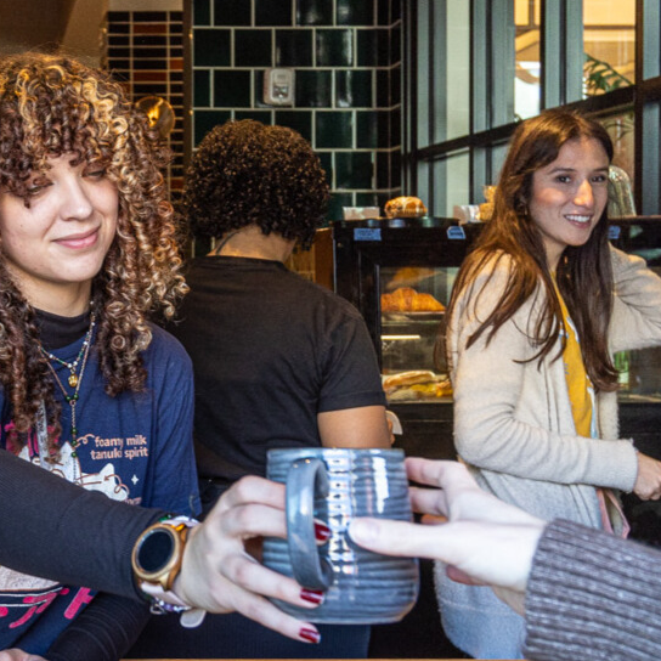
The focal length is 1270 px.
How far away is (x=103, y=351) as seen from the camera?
4.78ft

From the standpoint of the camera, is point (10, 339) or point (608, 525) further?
point (608, 525)

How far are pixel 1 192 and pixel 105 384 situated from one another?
0.83 feet

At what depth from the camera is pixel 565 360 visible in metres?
2.41

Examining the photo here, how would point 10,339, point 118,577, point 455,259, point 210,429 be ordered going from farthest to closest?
point 455,259 → point 210,429 → point 10,339 → point 118,577

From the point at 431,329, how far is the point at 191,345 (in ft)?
3.62

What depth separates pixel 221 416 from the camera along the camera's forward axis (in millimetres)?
2352

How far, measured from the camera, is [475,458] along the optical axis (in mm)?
2265

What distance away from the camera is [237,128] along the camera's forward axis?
8.41 ft

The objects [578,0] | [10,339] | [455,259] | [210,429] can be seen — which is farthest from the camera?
[578,0]

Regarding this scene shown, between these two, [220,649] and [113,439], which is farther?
[220,649]

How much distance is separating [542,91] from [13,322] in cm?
331

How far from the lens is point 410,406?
10.3ft

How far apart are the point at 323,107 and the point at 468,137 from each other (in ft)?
2.94

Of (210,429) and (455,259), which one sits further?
(455,259)

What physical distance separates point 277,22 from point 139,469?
4286 millimetres

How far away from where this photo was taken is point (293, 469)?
29.9 inches

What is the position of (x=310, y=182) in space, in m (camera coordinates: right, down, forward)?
(-0.04, -0.29, 2.53)

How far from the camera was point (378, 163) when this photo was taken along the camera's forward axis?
18.4 ft

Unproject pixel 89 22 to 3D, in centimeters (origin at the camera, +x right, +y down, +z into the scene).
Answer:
(-187, -239, 990)

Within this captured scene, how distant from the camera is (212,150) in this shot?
252 cm

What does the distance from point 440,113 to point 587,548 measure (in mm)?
4633

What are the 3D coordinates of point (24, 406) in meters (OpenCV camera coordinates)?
(-0.33, 0.08, 1.36)
